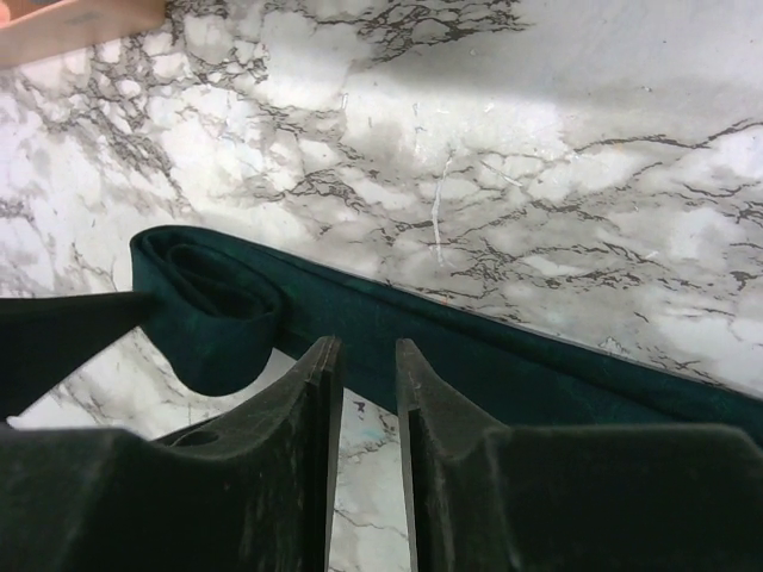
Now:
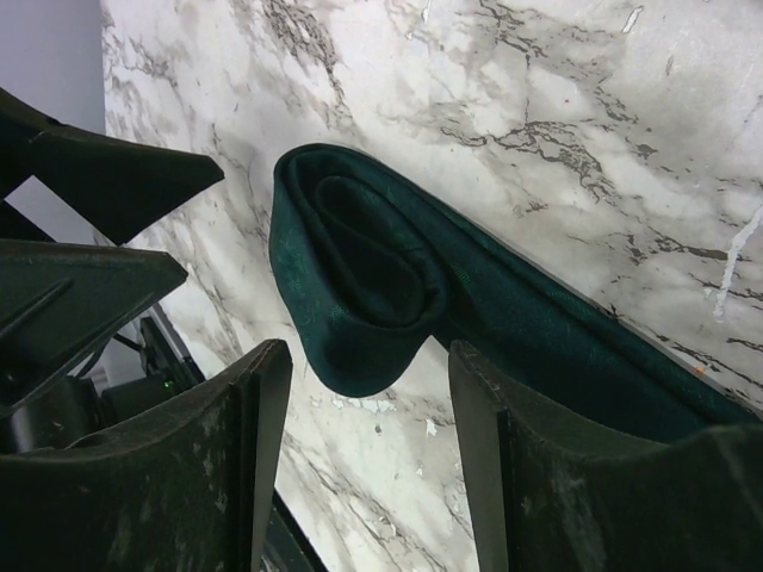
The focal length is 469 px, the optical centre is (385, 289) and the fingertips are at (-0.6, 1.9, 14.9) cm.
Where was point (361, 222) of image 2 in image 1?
[206, 273]
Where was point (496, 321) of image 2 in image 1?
[316, 313]
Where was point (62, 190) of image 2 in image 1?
out of view
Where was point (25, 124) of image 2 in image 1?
out of view
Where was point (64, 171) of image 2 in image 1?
out of view
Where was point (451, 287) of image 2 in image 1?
[282, 299]
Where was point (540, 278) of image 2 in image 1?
[339, 275]
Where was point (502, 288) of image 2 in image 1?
[315, 289]
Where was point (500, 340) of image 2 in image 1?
[320, 327]
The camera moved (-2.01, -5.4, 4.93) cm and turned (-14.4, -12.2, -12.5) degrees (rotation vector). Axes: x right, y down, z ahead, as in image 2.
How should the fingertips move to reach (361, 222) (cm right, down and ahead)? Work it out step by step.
Same point in image 1: (206, 273)
Lens distortion: small
Without the rotation = (206, 273) rotated by (14.4, 12.2, 12.5) degrees = (328, 128)
Parallax in y = 128 - 222 = -94 px
Pixels from centre = 128 - 289 = -161 px
Depth = (focal length * move down - pixels from centre * move ahead) / parallax = (469 * (-5.4) - (-161) * 4.93) / (-94) = (-2532.6 - (-793.73)) / (-94) = -1738.87 / (-94) = 18.5 cm
Right of the camera = (x - centre x) * depth / focal length = (361 - 385) * 18.5 / 469 = -0.9 cm
Down from the camera = (y - centre y) * depth / focal length = (222 - 289) * 18.5 / 469 = -2.6 cm
From the fingertips = (right, down, depth) - fingertips = (-0.9, -2.6, 18.5) - (-0.6, 1.9, 14.9) = (-0.3, -4.5, 3.6) cm
Between the fingers? no
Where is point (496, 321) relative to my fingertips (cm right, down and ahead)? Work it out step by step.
Same point in image 1: (316, 313)
Lens distortion: small
Without the rotation = (316, 313) rotated by (14.4, 12.2, 12.5) degrees = (425, 190)
Parallax in y = 190 - 321 = -131 px
Pixels from centre = 190 - 289 = -99 px
Depth = (focal length * move down - pixels from centre * move ahead) / parallax = (469 * (-5.4) - (-99) * 4.93) / (-131) = (-2532.6 - (-488.07)) / (-131) = -2044.53 / (-131) = 15.6 cm
Right of the camera = (x - centre x) * depth / focal length = (496 - 385) * 15.6 / 469 = 3.7 cm
Down from the camera = (y - centre y) * depth / focal length = (321 - 289) * 15.6 / 469 = 1.1 cm
From the fingertips = (right, down, depth) - fingertips = (3.7, 1.1, 15.6) - (-0.6, 1.9, 14.9) = (4.3, -0.8, 0.7) cm
Between the fingers? maybe
